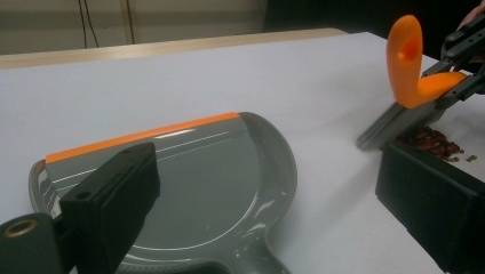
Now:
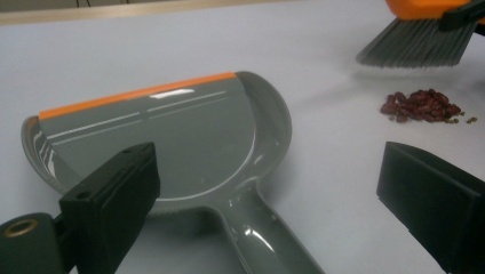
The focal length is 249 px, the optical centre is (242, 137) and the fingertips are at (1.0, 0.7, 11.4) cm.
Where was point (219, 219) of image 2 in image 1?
[225, 272]
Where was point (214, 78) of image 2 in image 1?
[218, 118]
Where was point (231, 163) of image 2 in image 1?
[237, 209]
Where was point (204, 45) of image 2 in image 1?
[207, 85]
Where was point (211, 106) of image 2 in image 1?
[215, 148]
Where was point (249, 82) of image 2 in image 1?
[252, 122]
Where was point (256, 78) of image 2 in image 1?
[259, 118]
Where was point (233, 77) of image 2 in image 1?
[236, 116]
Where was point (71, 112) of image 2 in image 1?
[78, 155]
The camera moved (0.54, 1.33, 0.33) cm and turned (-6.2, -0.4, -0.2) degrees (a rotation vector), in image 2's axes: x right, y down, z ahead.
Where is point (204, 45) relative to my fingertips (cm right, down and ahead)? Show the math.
In image 1: (207, 85)
Lens distortion: small, but the point shifts too little to triangulate reliably
Depth by eye: about 31.5 cm
Right of the camera = (x - centre x) * depth / focal length = (204 - 242) * 31.5 / 249 = -4.8 cm
Down from the camera = (y - centre y) * depth / focal length = (45 - 137) * 31.5 / 249 = -11.6 cm
Offset = (right, down, depth) - fingertips = (-4.8, -11.6, 31.5) - (1.0, 0.7, 11.4) = (-5.8, -12.3, 20.1) cm
Between the fingers? no
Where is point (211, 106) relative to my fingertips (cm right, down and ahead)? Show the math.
In image 1: (215, 148)
Lens distortion: small
With the camera's turn undone = (215, 148) rotated by (6.2, 0.4, 0.2) degrees = (217, 121)
Disparity in y = 121 - 106 = 15 px
Pixels from centre = 121 - 137 = -16 px
Depth = (focal length * move down - pixels from centre * move ahead) / disparity = (249 * 1.33 - (-16) * 0.33) / 15 = (331.17 - (-5.28)) / 15 = 336.45 / 15 = 22.4 cm
Right of the camera = (x - centre x) * depth / focal length = (211 - 242) * 22.4 / 249 = -2.8 cm
Down from the camera = (y - centre y) * depth / focal length = (106 - 137) * 22.4 / 249 = -2.8 cm
Offset = (right, down, depth) - fingertips = (-2.8, -2.8, 22.4) - (1.0, 0.7, 11.4) = (-3.8, -3.5, 11.0) cm
Between the fingers? no
